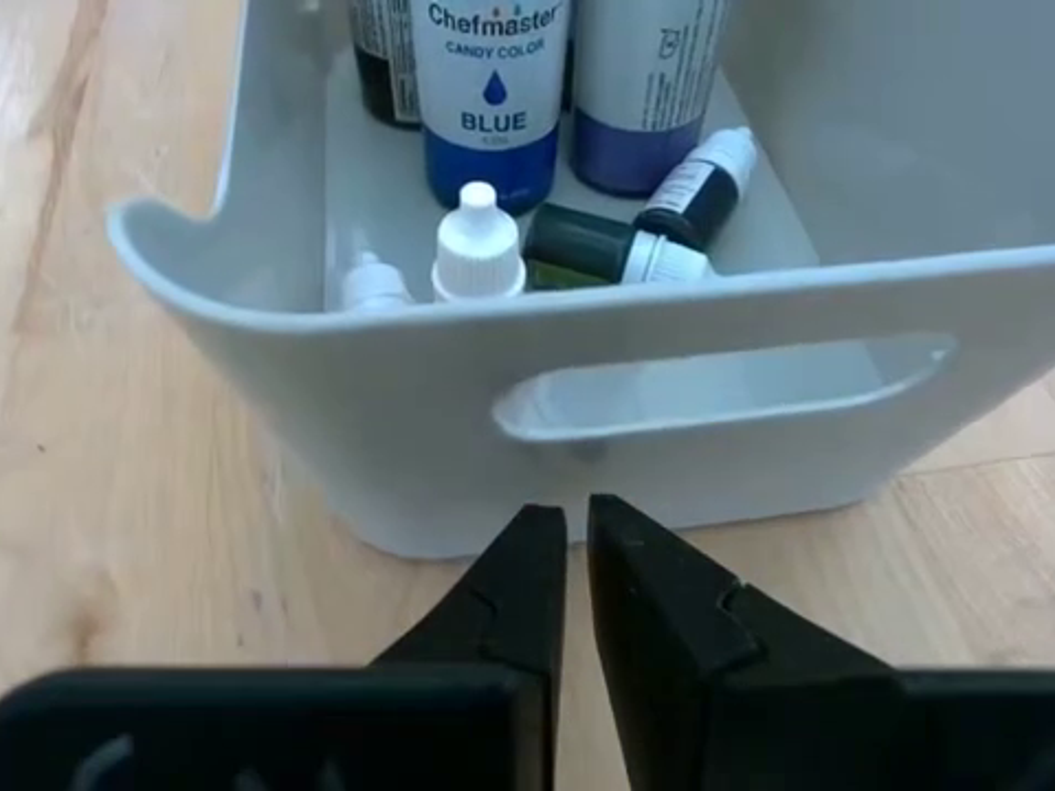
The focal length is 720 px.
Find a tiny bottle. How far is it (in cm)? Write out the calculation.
Location: (702, 194)
Edges: (678, 167), (735, 208)
Apparent span = √((735 - 678)² + (208 - 167)²) = 70 px
Actual span ≈ 1.7 cm
Distance from the camera = focal length × actual span / apparent span = 720 × 1.7 / 70 = 17.5 cm
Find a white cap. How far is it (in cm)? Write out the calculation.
Location: (482, 273)
Edges: (438, 241), (517, 241)
Apparent span = 517 - 438 = 79 px
Actual span ≈ 1.4 cm
Distance from the camera = focal length × actual span / apparent span = 720 × 1.4 / 79 = 12.8 cm
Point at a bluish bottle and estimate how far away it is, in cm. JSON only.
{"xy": [491, 45], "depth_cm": 15.0}
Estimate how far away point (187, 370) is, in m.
0.16
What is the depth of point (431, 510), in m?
0.11
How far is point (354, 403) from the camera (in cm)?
8.1
